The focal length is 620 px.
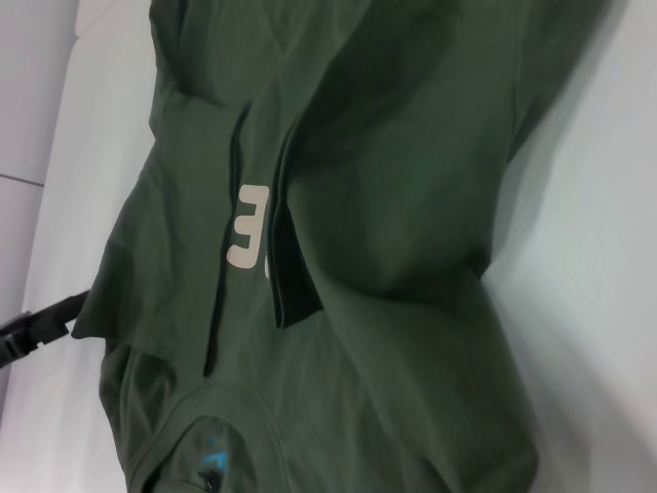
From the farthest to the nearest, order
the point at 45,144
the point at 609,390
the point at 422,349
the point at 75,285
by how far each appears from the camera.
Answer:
1. the point at 45,144
2. the point at 75,285
3. the point at 422,349
4. the point at 609,390

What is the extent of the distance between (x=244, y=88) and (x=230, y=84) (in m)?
0.023

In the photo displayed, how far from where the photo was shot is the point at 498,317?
0.798ft

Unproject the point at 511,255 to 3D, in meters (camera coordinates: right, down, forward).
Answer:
(0.068, 0.002, 0.238)

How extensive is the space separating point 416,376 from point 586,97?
11.9 cm

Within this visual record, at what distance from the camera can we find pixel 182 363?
0.419 metres

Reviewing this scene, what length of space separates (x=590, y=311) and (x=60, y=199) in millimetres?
701

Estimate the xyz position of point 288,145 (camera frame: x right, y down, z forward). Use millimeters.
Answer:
(-21, -48, 285)

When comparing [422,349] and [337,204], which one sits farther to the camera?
[337,204]

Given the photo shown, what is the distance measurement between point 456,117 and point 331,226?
70 millimetres

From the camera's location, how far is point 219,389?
1.239ft

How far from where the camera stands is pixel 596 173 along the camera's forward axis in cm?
21.8

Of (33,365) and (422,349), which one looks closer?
(422,349)

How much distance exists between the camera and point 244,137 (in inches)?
16.09

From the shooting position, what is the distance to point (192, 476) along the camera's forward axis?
380 millimetres

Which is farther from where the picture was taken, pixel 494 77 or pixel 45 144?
pixel 45 144

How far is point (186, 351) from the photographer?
1.364 ft

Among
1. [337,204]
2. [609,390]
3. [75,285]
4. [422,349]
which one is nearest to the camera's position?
[609,390]

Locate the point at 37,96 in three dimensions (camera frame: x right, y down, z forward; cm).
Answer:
(-40.6, -21.0, 85.9)

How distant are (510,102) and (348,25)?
0.135 m

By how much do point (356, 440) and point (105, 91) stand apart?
0.562 meters

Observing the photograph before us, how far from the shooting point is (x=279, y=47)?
40.4 centimetres

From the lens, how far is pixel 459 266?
0.255 meters
